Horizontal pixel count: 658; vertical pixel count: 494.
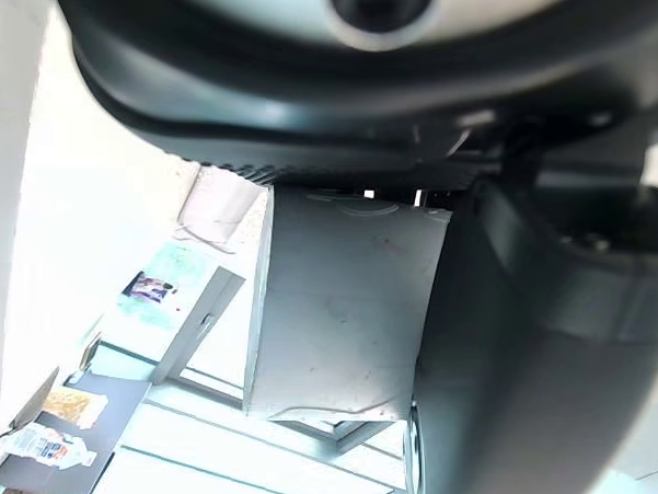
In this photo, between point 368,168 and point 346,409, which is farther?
point 346,409

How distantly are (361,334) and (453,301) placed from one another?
29 mm

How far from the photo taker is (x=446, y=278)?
6.3 centimetres

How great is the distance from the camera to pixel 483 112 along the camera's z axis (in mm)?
45

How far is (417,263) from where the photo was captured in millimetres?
84

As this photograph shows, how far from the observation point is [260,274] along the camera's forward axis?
0.099m

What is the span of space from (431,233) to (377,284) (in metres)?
0.021

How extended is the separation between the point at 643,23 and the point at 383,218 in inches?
2.37

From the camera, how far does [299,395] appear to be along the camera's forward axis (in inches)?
3.34

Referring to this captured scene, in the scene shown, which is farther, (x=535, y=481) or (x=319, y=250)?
(x=319, y=250)

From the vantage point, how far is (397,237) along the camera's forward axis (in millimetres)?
86

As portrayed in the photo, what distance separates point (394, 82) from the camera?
4.5cm

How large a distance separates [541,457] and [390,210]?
0.208 ft

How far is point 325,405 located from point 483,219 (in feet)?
0.209

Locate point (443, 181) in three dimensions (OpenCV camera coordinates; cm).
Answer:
(2.8, -1.6, 7.8)

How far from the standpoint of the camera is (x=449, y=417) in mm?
62

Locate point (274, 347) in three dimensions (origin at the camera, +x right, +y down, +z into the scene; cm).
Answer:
(-1.3, 2.5, 8.2)

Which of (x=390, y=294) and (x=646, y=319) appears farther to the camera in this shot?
(x=390, y=294)

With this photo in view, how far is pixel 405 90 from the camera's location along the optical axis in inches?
1.76

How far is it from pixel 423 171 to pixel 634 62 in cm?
3.9

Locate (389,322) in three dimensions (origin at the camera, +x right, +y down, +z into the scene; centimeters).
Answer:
(1.5, 1.9, 8.1)
